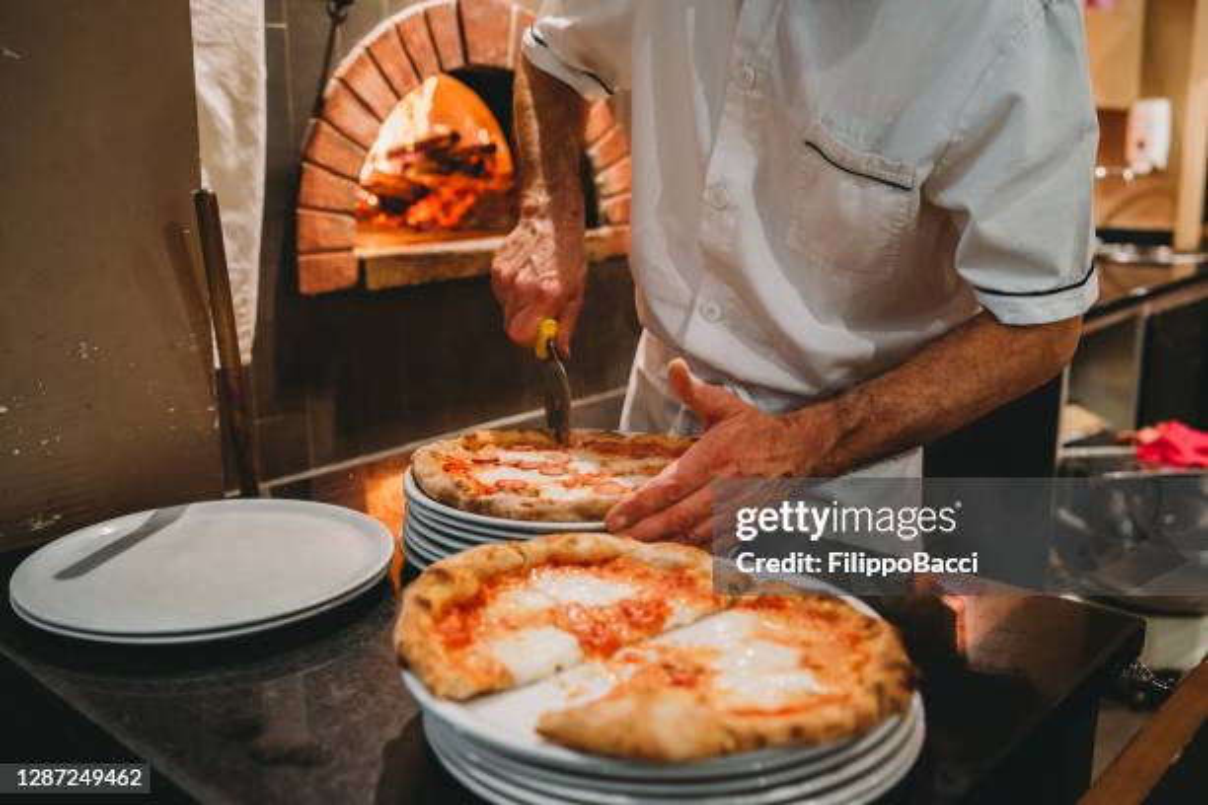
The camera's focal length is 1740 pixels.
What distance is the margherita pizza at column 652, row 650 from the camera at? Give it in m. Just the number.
1.02

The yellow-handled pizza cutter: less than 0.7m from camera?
Nope

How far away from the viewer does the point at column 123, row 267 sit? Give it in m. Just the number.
1.33

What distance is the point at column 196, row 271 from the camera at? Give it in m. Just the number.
1.37

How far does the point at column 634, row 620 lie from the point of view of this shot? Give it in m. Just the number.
1.06

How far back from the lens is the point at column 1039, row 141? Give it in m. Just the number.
1.28

